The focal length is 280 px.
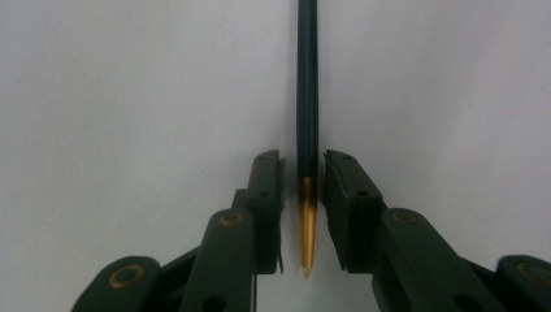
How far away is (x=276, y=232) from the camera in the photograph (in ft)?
0.24

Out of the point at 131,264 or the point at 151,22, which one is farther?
the point at 151,22

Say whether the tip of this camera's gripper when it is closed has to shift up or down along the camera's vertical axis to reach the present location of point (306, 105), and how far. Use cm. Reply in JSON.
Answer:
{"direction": "up", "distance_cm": 2.6}

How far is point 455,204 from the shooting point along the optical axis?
117 millimetres

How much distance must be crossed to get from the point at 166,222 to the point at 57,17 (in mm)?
85

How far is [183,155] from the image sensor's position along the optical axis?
0.357 ft

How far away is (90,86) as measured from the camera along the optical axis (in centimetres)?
10.4

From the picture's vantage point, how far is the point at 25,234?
0.359 ft

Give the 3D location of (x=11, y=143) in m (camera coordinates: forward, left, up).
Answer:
(0.105, 0.099, 0.005)

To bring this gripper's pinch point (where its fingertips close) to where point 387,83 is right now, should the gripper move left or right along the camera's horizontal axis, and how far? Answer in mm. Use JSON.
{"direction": "right", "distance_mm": 34}

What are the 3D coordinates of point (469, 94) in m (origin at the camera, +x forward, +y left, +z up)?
(0.111, -0.077, 0.025)

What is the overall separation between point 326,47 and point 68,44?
9.5cm

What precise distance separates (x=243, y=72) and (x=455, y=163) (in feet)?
0.30

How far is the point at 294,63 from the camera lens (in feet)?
0.35

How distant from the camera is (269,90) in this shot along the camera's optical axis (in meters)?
0.11

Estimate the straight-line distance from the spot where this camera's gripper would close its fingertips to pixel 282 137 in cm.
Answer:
1.7

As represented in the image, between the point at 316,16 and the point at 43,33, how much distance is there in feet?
0.32

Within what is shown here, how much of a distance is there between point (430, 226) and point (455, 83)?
74 millimetres

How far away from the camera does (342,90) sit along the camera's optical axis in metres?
0.11

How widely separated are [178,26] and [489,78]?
0.399 feet

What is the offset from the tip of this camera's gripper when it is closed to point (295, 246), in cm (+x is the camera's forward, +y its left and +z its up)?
(0.2, 0.1, -2.9)

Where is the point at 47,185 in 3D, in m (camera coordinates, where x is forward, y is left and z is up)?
(0.108, 0.088, -0.011)

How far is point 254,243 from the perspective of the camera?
0.209 ft

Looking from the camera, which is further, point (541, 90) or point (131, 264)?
point (541, 90)

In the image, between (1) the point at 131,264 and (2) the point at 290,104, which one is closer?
(1) the point at 131,264
